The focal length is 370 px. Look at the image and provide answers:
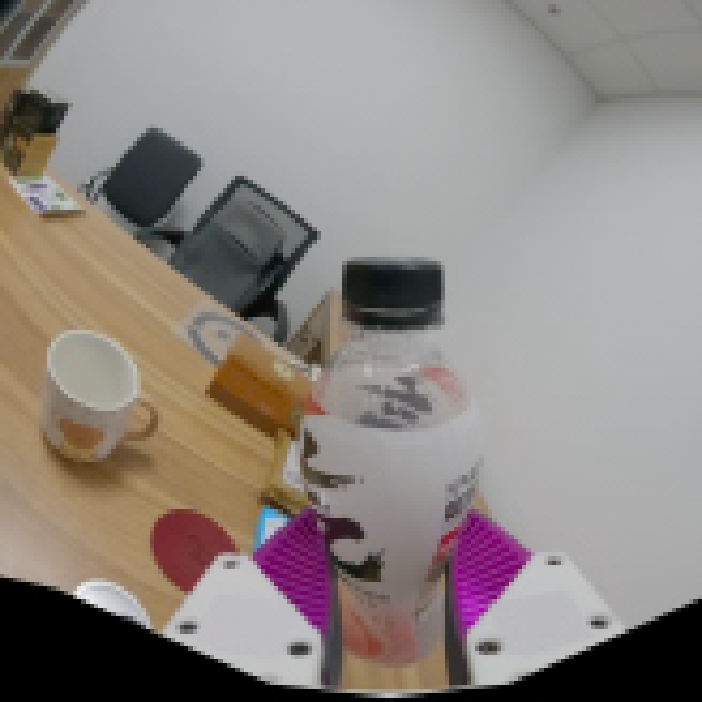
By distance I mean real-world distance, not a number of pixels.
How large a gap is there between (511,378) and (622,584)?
684 mm

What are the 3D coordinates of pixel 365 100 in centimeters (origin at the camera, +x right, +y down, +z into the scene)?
(3.8, -116.1, 145.3)

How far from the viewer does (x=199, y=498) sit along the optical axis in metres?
0.33

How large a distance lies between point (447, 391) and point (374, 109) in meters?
1.79

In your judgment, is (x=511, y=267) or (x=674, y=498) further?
(x=511, y=267)

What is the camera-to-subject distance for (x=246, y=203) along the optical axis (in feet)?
4.02

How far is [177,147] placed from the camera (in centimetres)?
129.0

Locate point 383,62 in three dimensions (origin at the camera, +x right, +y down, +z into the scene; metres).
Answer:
(0.108, -1.372, 1.373)

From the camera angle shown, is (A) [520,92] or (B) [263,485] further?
(A) [520,92]

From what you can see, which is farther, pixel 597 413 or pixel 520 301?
pixel 520 301

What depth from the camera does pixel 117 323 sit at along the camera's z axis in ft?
1.45

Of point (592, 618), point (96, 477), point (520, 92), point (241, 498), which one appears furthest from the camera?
point (520, 92)

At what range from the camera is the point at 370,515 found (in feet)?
0.29

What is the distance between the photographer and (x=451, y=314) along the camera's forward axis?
5.047ft

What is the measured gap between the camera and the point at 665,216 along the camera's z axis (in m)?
0.76

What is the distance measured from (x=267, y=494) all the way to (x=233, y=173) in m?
1.57

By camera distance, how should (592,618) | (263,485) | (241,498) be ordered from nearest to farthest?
1. (592,618)
2. (241,498)
3. (263,485)

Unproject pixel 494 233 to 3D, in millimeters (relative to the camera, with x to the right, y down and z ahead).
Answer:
(672, -568, 1634)

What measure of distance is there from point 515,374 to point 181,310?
885 mm

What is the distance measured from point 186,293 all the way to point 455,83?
64.64 inches

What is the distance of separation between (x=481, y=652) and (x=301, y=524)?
0.08m

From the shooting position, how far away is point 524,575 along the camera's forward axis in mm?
81

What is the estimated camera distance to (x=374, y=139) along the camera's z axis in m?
1.53
